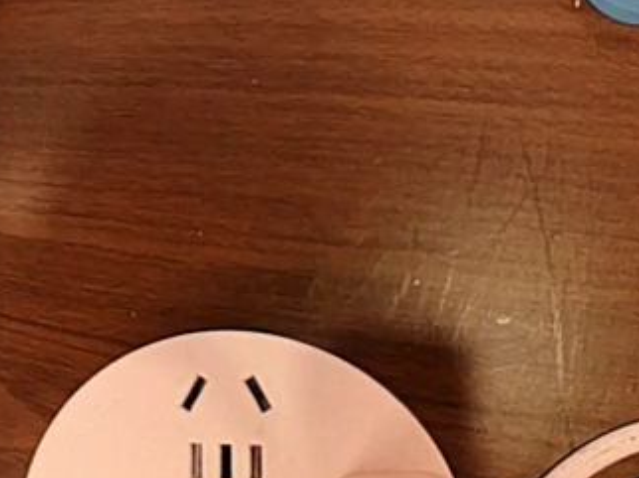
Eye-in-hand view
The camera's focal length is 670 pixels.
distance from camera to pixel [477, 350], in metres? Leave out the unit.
0.156
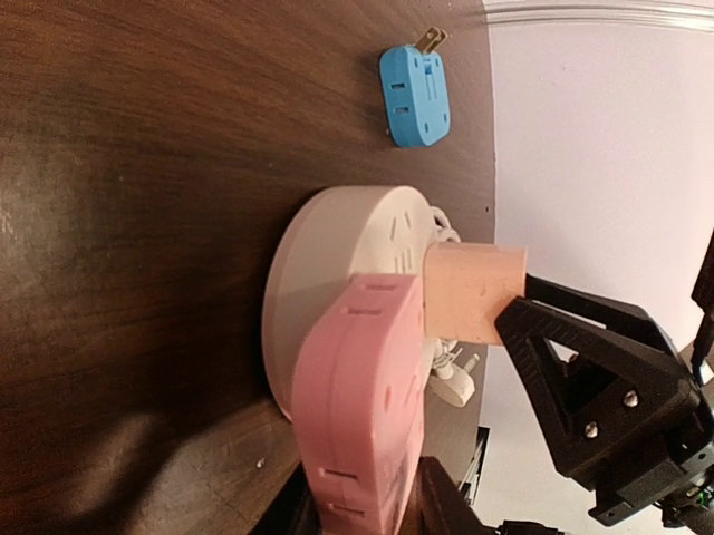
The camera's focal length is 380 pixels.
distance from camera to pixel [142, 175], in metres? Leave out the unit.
0.074
